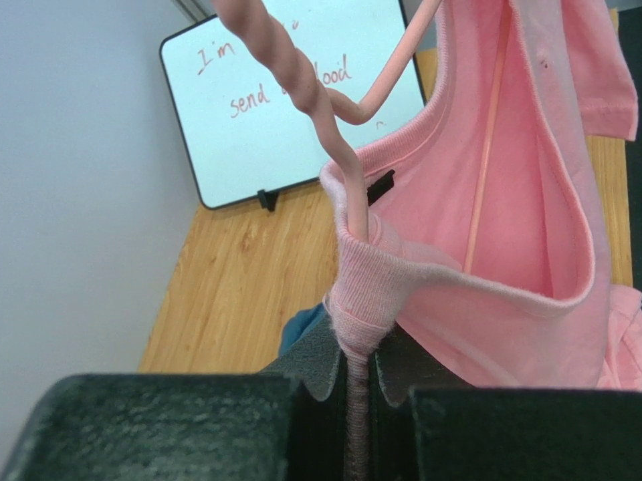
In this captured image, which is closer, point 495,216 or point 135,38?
point 495,216

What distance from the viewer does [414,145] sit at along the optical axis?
0.481 feet

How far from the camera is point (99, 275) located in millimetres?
697

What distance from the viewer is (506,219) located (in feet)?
0.59

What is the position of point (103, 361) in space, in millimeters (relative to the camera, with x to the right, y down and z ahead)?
(-333, 186, 697)

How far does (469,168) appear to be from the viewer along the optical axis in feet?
0.56

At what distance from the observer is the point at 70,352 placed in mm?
656

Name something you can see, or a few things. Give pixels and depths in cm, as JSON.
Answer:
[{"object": "open collar", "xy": [491, 151], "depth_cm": 17.5}]

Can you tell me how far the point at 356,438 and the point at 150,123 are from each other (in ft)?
2.58

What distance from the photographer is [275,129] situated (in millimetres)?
703

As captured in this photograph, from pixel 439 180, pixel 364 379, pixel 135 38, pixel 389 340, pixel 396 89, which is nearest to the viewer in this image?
pixel 364 379

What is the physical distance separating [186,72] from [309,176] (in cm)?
28.0

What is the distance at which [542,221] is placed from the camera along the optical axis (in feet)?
0.60

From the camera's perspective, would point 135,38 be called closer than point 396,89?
No

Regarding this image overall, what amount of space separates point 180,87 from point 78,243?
30.4 cm

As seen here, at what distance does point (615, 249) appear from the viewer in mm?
449

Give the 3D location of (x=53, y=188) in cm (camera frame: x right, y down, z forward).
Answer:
(-37.3, -7.3, 64.3)

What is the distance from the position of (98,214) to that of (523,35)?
0.68 m
